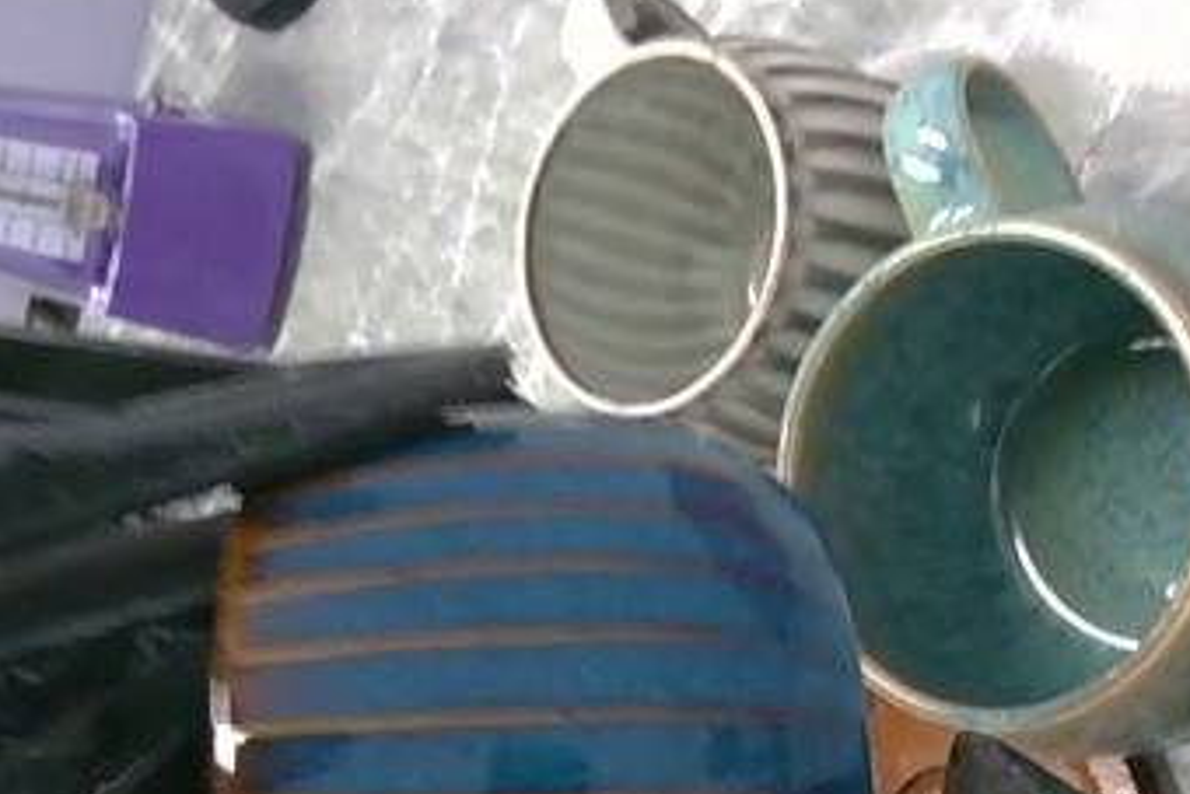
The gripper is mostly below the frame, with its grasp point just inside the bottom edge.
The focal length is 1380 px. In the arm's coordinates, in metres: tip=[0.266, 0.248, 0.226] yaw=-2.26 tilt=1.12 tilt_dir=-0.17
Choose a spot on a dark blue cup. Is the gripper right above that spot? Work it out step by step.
Dark blue cup: at (544, 778)
Going straight down, the gripper lands at: (1108, 705)
Offset right in the image ≈ 0.021 m, after correcting for the viewing angle (in raw pixels, the point is left of the landing spot)
Offset up in the image ≈ 0.002 m
Image right, in the arm's axes = (cos(yaw), sin(yaw)) = (cos(-2.26), sin(-2.26)) = (-0.636, -0.772)
Image up, in the arm's axes = (-sin(yaw), cos(yaw)) = (0.772, -0.636)
Move = offset right × image right + offset up × image up = 0.021 × (-0.636, -0.772) + 0.002 × (0.772, -0.636) = (-0.012, -0.017) m
Target = tip + move = (0.266, 0.248) + (-0.012, -0.017) = (0.254, 0.231) m
Distance to move = √((-0.012)² + (-0.017)²) = 0.021 m
Lined up (within 0.02 m)? 0.021 ≥ 0.02, so no
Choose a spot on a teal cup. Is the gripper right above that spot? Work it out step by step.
Teal cup: at (1086, 445)
Going straight down, the gripper lands at: (1108, 705)
Offset right in the image ≈ -0.042 m
Offset up in the image ≈ 0.053 m
Image right, in the arm's axes = (cos(yaw), sin(yaw)) = (cos(-2.26), sin(-2.26)) = (-0.636, -0.772)
Image up, in the arm's axes = (-sin(yaw), cos(yaw)) = (0.772, -0.636)
Move = offset right × image right + offset up × image up = -0.042 × (-0.636, -0.772) + 0.053 × (0.772, -0.636) = (0.068, -0.001) m
Target = tip + move = (0.266, 0.248) + (0.068, -0.001) = (0.334, 0.247) m
Distance to move = √(0.068² + (-0.001)²) = 0.068 m
Lined up (within 0.02 m)? 0.068 ≥ 0.02, so no
